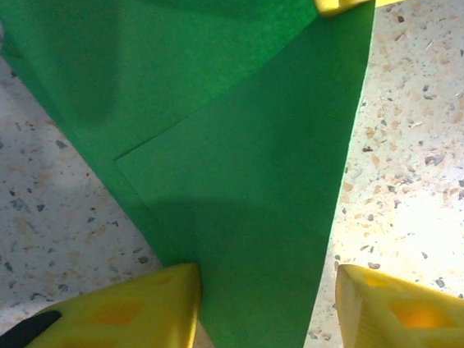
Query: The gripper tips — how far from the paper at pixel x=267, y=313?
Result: 0.5 in, roughly.
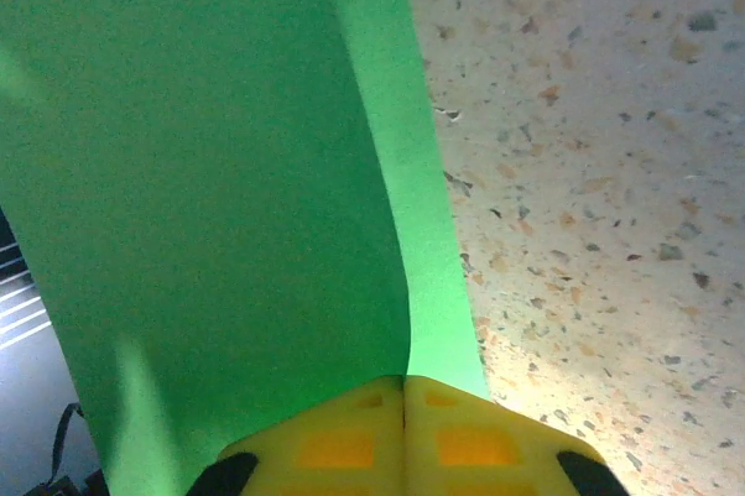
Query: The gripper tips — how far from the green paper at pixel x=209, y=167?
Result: 2.3 in, roughly.
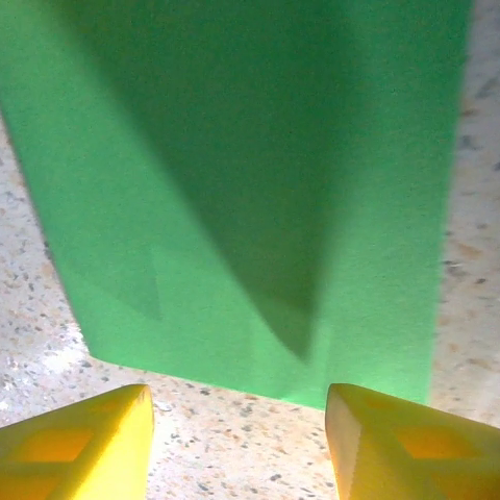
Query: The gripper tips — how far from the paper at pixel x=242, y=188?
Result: 1.9 in, roughly.
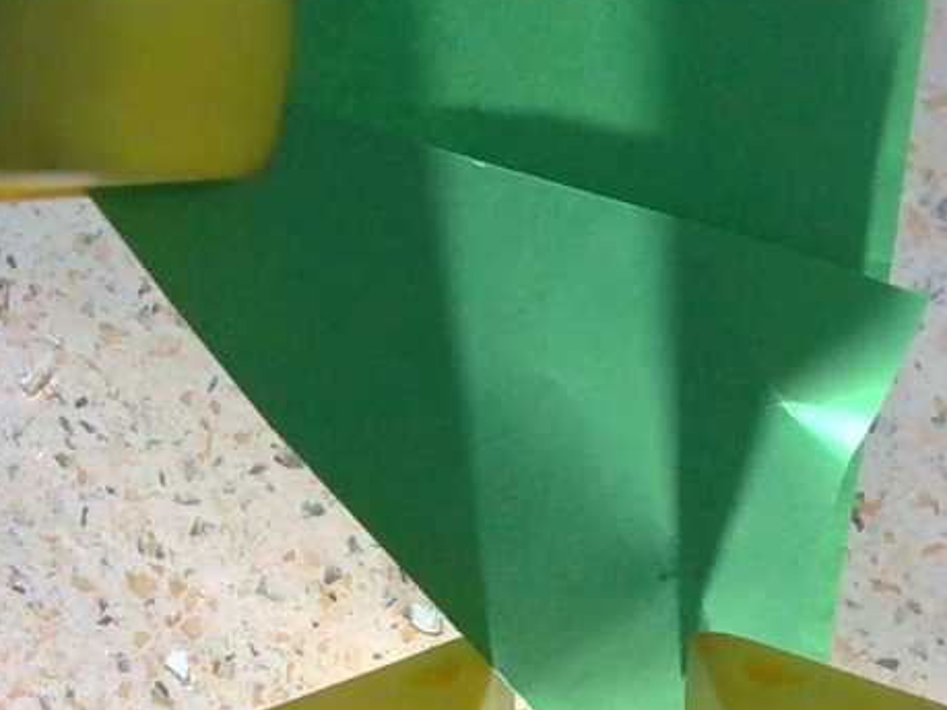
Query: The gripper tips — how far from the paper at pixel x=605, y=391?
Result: 1.3 in, roughly.
